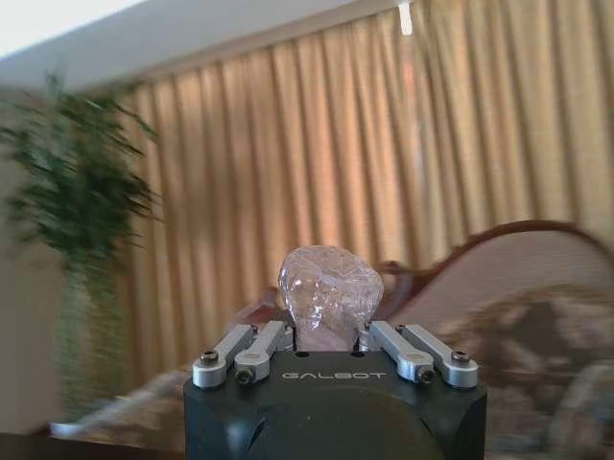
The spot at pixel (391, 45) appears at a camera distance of 1.9 m.
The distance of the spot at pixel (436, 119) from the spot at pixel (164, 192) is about 1.7 m.
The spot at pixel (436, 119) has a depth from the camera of 1.9 m.
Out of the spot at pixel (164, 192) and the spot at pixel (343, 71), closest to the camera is the spot at pixel (343, 71).
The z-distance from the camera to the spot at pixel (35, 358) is 2.2 m.
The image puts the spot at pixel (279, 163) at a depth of 2.1 m.
